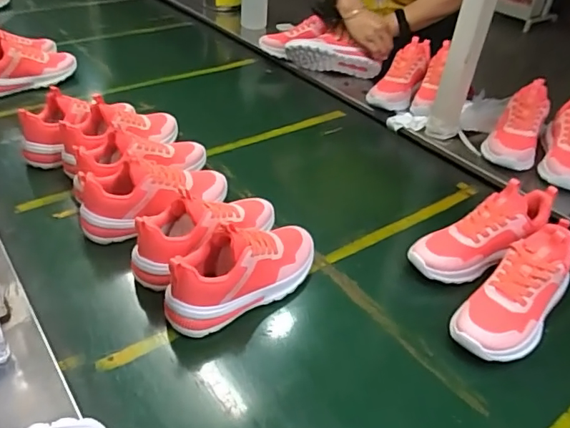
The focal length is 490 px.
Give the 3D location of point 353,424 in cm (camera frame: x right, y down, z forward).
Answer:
(7.5, 23.0, 54.2)

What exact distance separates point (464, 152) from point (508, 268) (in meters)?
0.399

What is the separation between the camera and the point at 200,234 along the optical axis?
644mm

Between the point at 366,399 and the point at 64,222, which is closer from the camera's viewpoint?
the point at 366,399

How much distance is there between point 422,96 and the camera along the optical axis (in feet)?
3.375

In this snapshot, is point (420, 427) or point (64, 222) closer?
point (420, 427)

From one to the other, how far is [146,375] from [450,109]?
73.6 cm

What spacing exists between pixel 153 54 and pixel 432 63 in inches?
30.88

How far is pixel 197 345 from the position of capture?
0.606 meters

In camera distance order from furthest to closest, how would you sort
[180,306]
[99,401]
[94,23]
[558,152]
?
[94,23]
[558,152]
[180,306]
[99,401]

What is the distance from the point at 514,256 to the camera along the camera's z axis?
2.104 feet

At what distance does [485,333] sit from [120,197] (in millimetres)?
514

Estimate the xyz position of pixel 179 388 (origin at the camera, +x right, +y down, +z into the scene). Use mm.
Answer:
(-123, 202, 563)

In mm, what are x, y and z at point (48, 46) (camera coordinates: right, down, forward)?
(-568, -402, 1153)

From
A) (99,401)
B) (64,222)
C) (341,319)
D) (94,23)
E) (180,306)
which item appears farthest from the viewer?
(94,23)

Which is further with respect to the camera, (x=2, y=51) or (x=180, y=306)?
(x=2, y=51)

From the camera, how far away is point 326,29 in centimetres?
117.6

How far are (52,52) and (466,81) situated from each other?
91.7 centimetres

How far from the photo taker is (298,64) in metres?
1.206

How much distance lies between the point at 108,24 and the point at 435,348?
1.369 meters

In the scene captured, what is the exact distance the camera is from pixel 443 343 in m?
0.640

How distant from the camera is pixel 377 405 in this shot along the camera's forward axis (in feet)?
1.835

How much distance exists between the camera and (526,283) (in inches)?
24.54
